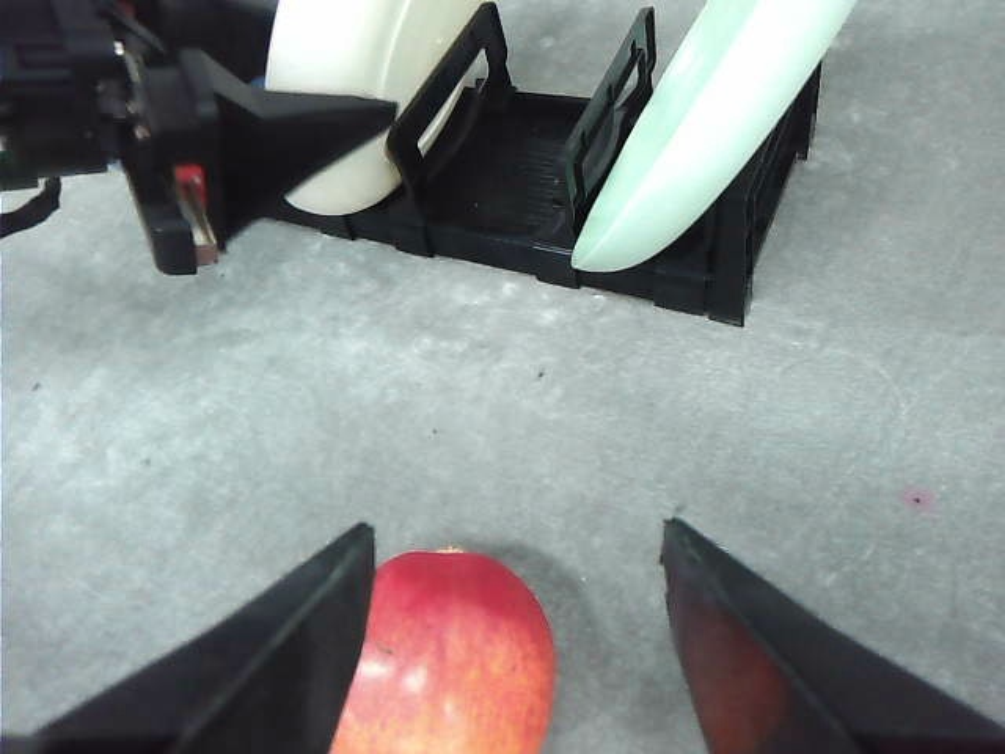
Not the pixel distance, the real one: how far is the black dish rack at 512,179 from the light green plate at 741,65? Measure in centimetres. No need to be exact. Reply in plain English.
approx 21 cm
